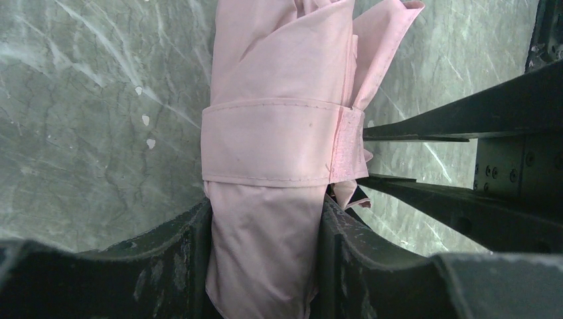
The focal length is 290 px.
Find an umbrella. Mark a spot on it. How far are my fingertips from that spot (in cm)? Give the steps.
Where the fingertips would meet: pixel (269, 195), depth ~ 14.9 cm
Umbrella: pixel (279, 133), depth ~ 9.6 cm
Forward = object depth - fingertip depth = 9.6 - 14.9 = -5.3 cm
Right of the fingertips ~ 0.6 cm
Down from the fingertips ~ -2.7 cm
Total distance = sqrt(forward**2 + right**2 + down**2) = sqrt((-5.3)**2 + 0.6**2 + (-2.7)**2) = 6.0 cm
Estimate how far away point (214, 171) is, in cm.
10.6
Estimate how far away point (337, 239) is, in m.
0.085
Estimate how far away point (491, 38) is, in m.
0.282
